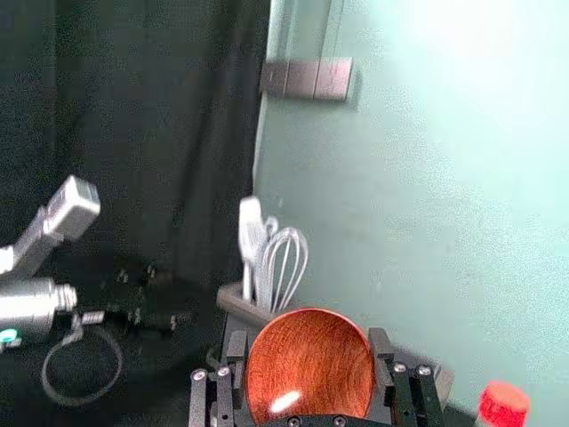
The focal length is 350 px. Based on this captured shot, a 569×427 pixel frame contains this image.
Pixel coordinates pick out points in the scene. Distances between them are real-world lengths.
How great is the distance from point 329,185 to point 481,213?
0.36 m

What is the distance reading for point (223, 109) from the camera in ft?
3.08

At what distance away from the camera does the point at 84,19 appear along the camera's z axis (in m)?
0.69

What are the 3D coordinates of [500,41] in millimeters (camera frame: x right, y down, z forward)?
(439, -352, 705)

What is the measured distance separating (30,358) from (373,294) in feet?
2.29

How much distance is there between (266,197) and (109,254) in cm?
43.8

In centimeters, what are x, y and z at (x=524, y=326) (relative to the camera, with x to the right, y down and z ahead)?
(49.6, 23.3, 71.6)

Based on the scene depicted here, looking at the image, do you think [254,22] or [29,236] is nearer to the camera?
[29,236]

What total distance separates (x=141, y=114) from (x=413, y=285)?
75.4cm

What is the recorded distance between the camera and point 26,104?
0.65 meters

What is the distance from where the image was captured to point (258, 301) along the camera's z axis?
0.38m

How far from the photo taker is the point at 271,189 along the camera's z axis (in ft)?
3.31

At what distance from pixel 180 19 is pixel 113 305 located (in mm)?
700

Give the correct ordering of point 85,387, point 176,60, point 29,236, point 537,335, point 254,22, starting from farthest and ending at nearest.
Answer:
point 254,22 > point 176,60 > point 537,335 > point 85,387 > point 29,236

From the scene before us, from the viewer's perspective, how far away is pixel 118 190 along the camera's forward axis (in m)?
0.83

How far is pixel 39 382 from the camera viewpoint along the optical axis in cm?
41.2

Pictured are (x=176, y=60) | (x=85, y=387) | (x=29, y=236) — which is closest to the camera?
(x=29, y=236)

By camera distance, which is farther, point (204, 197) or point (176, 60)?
point (204, 197)

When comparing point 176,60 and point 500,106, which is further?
point 176,60

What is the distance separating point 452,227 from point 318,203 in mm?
329

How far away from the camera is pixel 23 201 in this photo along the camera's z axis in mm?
690

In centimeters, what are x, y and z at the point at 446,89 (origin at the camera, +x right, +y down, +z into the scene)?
(35.6, -27.3, 76.0)

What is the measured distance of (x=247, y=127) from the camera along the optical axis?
3.206 ft
